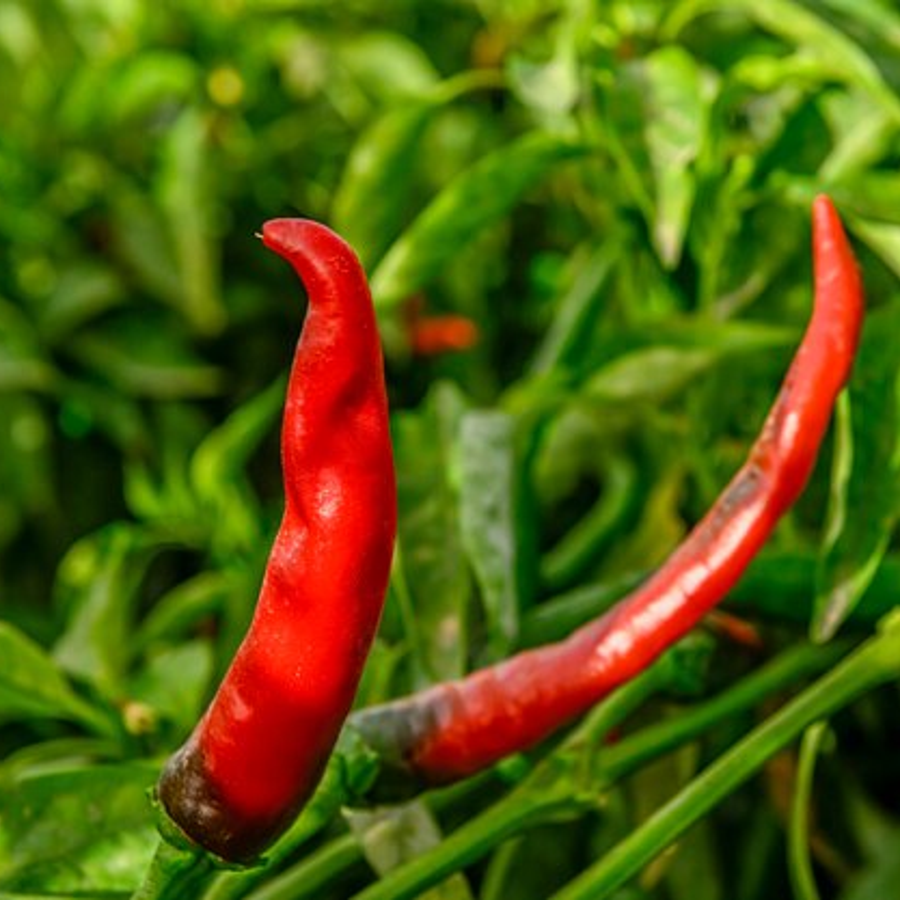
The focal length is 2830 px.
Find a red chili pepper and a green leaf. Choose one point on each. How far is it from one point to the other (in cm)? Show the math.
Red chili pepper: pixel (301, 573), depth ≈ 39.0 cm
Green leaf: pixel (881, 443), depth ≈ 46.6 cm
Gap in the image plane ≈ 9.0 cm
Depth gap = 46.6 - 39.0 = 7.6 cm
Total distance = √(gap in the image plane² + depth gap²) = √(9.0² + 7.6²) = 11.8 cm
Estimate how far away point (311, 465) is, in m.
0.390
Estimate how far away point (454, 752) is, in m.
0.433
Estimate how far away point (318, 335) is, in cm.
38.4
